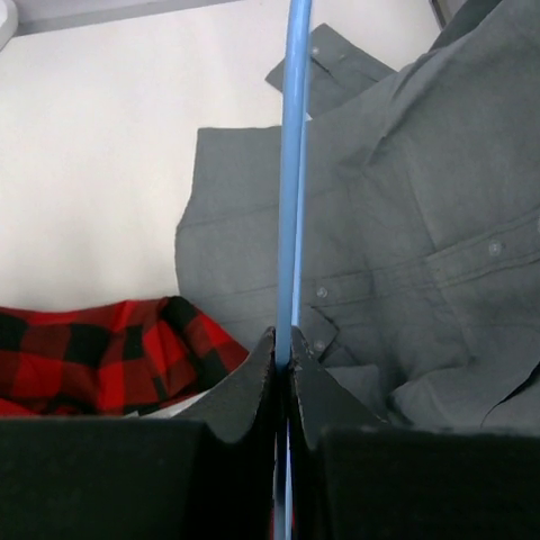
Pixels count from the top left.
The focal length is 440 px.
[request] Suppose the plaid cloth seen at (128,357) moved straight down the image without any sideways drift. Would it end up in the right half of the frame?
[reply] No.
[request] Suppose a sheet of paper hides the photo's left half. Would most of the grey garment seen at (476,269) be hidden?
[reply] No.
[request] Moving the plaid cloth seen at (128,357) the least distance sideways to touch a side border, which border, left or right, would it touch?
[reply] Left.
